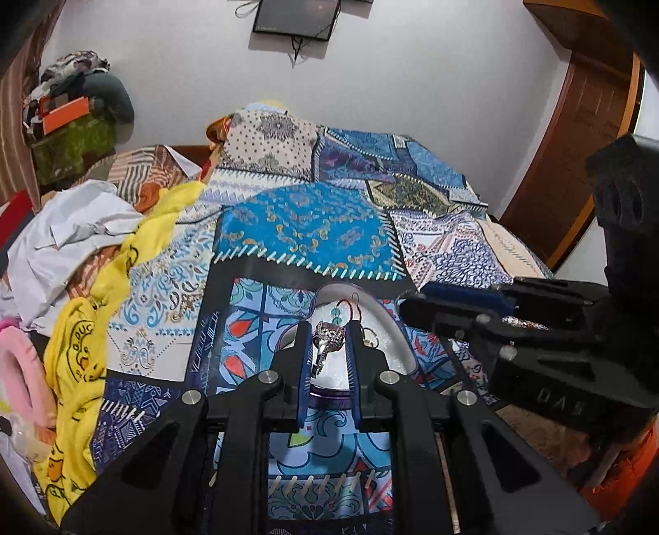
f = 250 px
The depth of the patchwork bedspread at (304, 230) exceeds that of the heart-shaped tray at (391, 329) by 4.3 in.
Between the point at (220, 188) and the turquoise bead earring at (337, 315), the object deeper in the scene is the point at (220, 188).
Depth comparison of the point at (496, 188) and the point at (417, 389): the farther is the point at (496, 188).
